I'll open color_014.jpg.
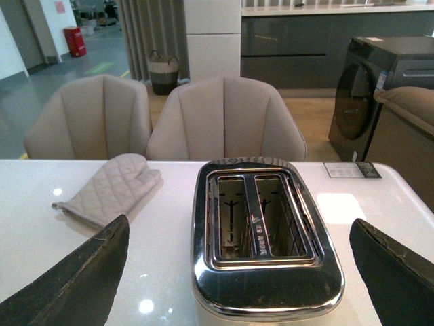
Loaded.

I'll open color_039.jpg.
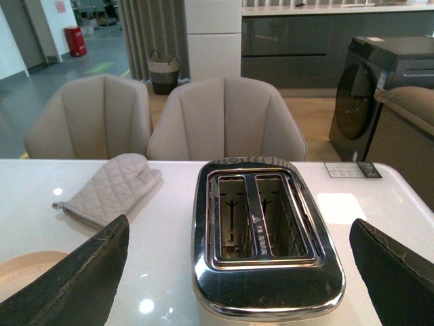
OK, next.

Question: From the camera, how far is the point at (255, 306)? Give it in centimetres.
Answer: 22.9 centimetres

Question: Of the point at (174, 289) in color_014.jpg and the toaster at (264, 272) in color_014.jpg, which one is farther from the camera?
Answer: The point at (174, 289) in color_014.jpg

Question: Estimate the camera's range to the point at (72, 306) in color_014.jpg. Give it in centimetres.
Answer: 6.7 centimetres

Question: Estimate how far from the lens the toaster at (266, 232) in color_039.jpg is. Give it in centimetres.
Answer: 30.1 centimetres

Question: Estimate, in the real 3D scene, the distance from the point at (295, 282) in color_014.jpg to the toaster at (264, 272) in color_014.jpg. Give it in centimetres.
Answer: 2.8 centimetres

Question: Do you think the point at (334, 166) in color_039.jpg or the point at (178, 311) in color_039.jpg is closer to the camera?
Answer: The point at (178, 311) in color_039.jpg

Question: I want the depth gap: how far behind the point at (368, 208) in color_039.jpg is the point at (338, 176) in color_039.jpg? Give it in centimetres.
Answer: 9.4 centimetres

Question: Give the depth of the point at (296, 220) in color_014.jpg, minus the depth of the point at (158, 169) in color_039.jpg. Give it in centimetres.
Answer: -37.8 centimetres

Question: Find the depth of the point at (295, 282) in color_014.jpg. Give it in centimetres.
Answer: 24.5 centimetres

